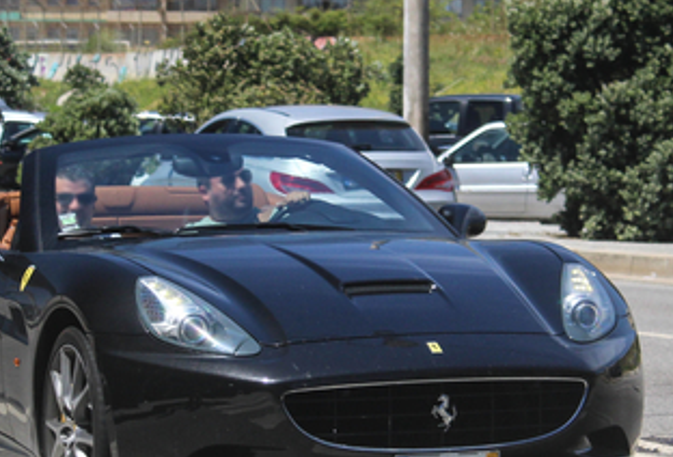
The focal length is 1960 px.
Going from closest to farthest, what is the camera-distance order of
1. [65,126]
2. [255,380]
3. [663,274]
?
[255,380] → [663,274] → [65,126]

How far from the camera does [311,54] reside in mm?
33758

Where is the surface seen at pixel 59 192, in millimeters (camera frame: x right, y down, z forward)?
(-1017, -131, 7161)

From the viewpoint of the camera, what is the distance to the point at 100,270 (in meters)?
6.35

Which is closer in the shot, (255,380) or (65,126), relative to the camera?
(255,380)

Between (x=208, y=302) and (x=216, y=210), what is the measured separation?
3.70 ft

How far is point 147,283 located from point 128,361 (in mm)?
287

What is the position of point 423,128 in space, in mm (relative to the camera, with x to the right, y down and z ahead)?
(990, -1138, 22224)

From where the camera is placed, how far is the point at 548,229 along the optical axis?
24350 millimetres

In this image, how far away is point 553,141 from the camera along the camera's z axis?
22572 millimetres

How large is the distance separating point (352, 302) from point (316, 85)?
2724cm

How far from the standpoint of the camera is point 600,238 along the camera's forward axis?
22249 mm

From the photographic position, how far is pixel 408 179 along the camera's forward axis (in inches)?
758

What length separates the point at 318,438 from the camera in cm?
588

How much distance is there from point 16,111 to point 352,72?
24.2 ft

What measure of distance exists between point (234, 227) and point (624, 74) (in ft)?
51.6

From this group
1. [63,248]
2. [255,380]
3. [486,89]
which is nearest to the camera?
[255,380]

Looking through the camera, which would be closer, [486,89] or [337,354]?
[337,354]

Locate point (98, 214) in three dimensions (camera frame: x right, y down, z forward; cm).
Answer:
(-87, -5, 713)

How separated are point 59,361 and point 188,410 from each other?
0.68 meters

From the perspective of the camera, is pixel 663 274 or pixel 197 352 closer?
pixel 197 352

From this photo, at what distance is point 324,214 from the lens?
7235mm

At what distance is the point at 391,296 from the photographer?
6230 millimetres
